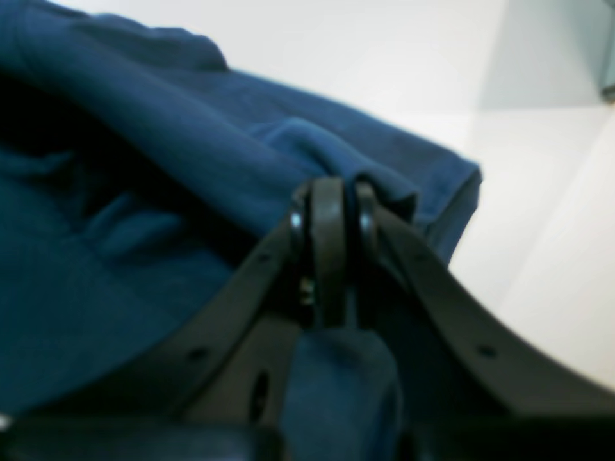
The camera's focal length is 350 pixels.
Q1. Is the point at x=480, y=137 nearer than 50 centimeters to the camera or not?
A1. yep

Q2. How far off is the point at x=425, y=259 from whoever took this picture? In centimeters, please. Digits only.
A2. 8.0

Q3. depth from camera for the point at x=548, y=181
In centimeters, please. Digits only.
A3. 27.8

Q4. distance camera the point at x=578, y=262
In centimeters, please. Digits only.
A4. 28.6

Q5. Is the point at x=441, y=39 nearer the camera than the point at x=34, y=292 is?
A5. nope

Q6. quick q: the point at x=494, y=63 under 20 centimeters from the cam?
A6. nope

